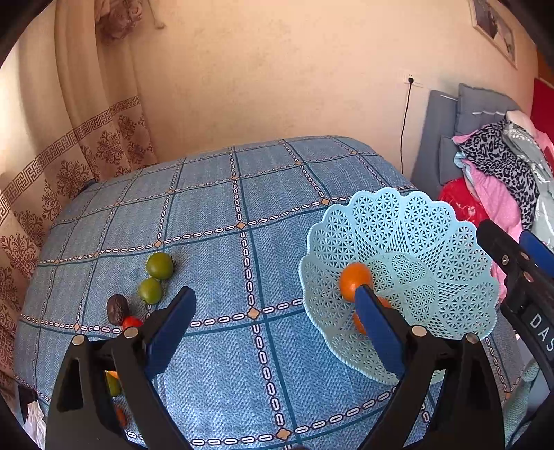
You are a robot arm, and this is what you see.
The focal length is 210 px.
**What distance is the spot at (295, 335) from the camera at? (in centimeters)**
~18.9 cm

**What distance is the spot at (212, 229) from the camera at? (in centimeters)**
~29.5 cm

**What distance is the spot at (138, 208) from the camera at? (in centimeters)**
~33.6 cm

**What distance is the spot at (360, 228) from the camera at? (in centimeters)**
~24.4 cm

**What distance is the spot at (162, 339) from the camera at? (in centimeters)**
~6.9 cm

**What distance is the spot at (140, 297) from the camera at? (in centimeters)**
~22.0 cm

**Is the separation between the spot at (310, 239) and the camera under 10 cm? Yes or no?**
No

